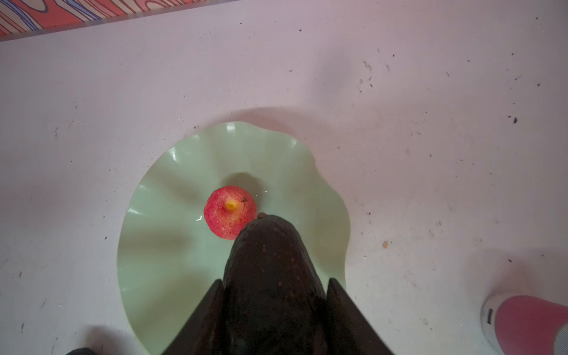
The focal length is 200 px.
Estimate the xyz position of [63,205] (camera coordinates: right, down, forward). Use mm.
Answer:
(-311, 41, 294)

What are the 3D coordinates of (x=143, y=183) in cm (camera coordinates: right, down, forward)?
(-13.8, 0.7, 21.1)

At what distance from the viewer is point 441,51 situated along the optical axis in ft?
0.887

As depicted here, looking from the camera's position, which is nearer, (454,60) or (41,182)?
(454,60)

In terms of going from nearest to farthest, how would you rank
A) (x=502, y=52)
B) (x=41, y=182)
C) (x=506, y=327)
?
(x=506, y=327)
(x=502, y=52)
(x=41, y=182)

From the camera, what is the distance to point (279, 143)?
208 millimetres

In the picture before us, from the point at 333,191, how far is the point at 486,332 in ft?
0.651

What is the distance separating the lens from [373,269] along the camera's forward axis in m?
0.221

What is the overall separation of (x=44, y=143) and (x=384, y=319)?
21.39 inches

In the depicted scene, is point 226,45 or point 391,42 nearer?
point 391,42

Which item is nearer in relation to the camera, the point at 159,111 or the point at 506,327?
the point at 506,327

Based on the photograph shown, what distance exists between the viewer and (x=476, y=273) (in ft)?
0.682

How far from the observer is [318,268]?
0.188 metres

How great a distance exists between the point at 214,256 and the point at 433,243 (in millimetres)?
253

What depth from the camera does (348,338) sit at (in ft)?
0.198

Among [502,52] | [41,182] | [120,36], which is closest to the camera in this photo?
[502,52]

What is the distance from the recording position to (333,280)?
87mm

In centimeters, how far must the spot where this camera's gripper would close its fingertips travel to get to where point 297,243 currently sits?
2.4

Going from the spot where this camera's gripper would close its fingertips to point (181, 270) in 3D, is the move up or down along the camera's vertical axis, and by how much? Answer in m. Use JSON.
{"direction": "down", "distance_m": 0.052}

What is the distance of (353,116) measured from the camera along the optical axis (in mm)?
266

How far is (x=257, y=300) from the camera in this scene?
0.248ft

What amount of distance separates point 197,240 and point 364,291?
20.2cm

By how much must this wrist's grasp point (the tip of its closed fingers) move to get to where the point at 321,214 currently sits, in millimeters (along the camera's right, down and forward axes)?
(48, -15, 103)

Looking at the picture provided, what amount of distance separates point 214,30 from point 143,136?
200 millimetres

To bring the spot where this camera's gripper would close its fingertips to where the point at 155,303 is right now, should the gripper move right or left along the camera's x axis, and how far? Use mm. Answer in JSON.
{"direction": "left", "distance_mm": 118}

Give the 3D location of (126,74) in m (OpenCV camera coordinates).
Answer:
(-0.248, -0.162, 0.337)

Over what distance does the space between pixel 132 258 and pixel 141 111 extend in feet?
0.713
